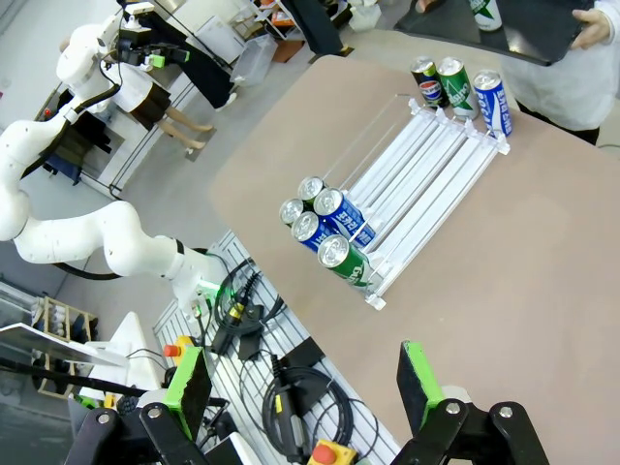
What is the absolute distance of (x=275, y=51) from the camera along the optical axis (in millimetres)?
3206

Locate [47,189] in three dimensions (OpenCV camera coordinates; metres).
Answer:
(-3.380, -0.658, 3.641)

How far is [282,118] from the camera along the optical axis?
3.290ft

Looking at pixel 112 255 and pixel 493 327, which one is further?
pixel 112 255

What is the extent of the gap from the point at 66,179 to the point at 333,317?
4541 millimetres

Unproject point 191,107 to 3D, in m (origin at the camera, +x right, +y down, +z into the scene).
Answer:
(-1.440, -1.616, 3.918)

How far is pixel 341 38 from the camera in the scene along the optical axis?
8.770 ft

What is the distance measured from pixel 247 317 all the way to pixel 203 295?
0.536 feet

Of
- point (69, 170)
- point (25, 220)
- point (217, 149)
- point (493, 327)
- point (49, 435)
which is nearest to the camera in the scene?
point (493, 327)

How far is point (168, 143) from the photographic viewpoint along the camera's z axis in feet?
12.544

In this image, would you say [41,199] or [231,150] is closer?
[231,150]

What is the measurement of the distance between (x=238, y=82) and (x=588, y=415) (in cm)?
355.2

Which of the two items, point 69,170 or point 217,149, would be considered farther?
point 69,170

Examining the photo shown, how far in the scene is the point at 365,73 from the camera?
87.8cm

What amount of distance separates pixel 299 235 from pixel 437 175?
28.3 centimetres

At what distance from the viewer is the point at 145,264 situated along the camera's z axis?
2.707ft

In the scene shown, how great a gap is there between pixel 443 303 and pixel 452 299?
0.017 m

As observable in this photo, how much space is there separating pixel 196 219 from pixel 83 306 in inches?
83.76

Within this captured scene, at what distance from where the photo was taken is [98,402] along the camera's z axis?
1.035 m

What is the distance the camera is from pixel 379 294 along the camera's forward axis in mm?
588

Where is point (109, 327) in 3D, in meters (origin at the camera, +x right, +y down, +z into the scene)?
(-1.893, 0.826, 2.906)

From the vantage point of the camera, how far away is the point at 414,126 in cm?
69.8

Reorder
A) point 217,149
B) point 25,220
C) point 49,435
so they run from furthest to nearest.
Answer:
point 217,149
point 49,435
point 25,220
